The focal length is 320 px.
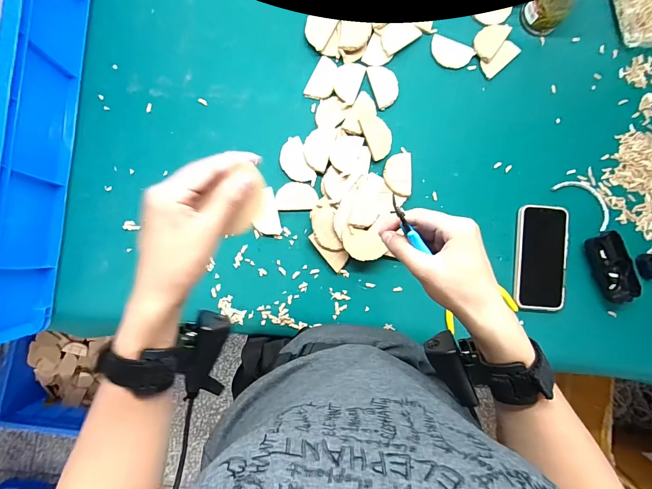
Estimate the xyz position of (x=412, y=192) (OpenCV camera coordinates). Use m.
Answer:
(0.136, -0.082, 0.500)

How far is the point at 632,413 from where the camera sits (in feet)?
3.489

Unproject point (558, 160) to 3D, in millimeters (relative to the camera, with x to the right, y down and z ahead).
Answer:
(382, -138, 518)

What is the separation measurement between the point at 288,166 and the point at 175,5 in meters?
0.318

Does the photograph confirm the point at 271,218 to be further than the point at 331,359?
Yes

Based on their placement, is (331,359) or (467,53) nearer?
(331,359)

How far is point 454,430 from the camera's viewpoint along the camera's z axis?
8.06 inches

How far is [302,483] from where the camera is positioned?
0.155 m

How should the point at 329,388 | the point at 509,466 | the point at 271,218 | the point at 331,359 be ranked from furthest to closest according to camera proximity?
the point at 271,218 > the point at 331,359 > the point at 329,388 > the point at 509,466

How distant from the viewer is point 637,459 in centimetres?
84.1

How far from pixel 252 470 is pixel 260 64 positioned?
20.90 inches

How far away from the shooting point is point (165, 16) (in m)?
0.499

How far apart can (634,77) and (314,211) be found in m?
0.586

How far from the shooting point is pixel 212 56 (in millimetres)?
501

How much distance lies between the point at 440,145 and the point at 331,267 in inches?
10.54

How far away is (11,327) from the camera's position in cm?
39.8

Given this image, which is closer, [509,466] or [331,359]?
[509,466]

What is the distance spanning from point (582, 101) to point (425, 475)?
631 millimetres

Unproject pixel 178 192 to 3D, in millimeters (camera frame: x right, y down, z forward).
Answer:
(-108, -38, 231)

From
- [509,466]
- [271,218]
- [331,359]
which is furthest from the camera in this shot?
[271,218]

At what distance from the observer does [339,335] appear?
15.06 inches

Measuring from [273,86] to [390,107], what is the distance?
18.9 cm

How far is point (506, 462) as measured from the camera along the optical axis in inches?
6.88
